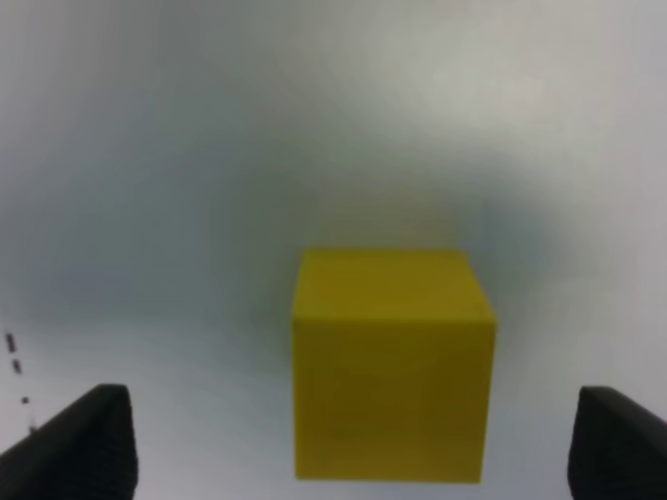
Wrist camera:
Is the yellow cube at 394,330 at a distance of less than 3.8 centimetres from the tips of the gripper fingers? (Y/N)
Y

